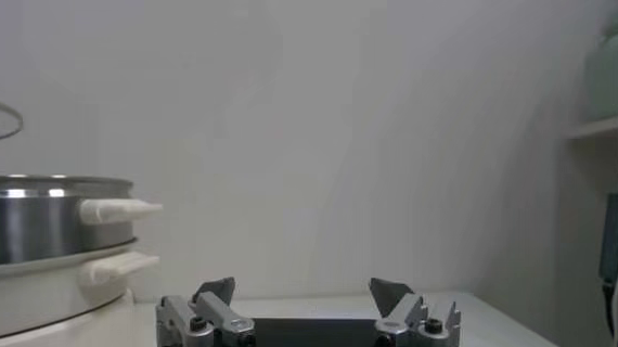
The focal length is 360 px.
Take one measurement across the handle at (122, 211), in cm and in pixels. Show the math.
Actual size ~ 8.6 cm
Edges: (79, 211), (158, 211)
Apparent size = 158 - 79 = 79 px
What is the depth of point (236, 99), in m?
0.689
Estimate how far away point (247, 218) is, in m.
0.697
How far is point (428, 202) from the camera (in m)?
0.699
